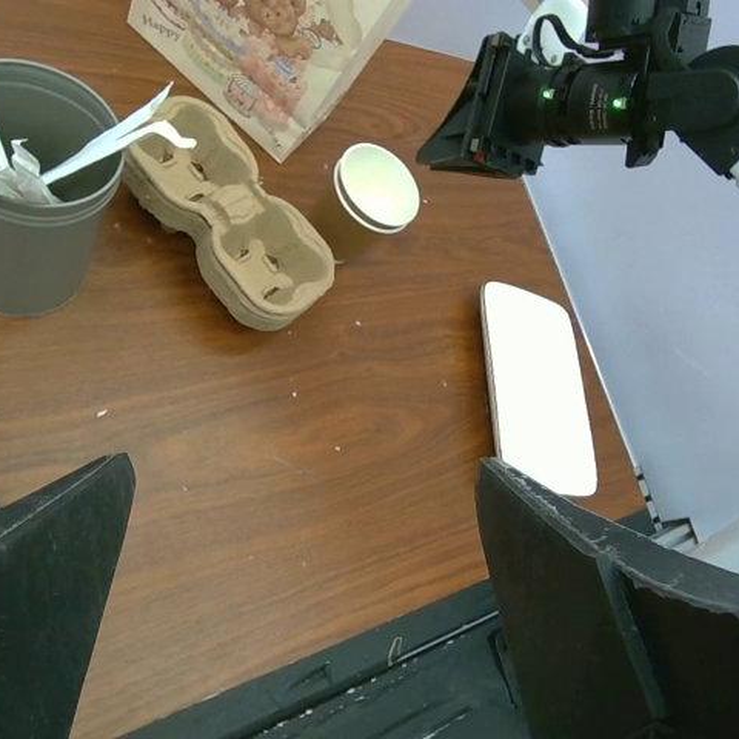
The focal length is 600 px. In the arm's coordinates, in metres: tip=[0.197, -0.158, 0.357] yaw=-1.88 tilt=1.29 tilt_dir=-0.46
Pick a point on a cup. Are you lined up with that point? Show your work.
Cup: at (371, 200)
Going straight down, the gripper lands at: (86, 577)
Offset right in the picture ≈ 0.180 m
Offset up in the picture ≈ 0.329 m
Picture right, in the arm's axes = (cos(yaw), sin(yaw)) = (cos(-1.88), sin(-1.88)) = (-0.304, -0.953)
Picture up, in the arm's axes = (-sin(yaw), cos(yaw)) = (0.953, -0.304)
Move = offset right × picture right + offset up × picture up = 0.180 × (-0.304, -0.953) + 0.329 × (0.953, -0.304) = (0.259, -0.272) m
Goal = tip + move = (0.197, -0.158) + (0.259, -0.272) = (0.456, -0.430) m
Distance to move = √(0.259² + (-0.272)²) = 0.376 m
Lined up (within 0.02 m)? 0.376 ≥ 0.02, so no
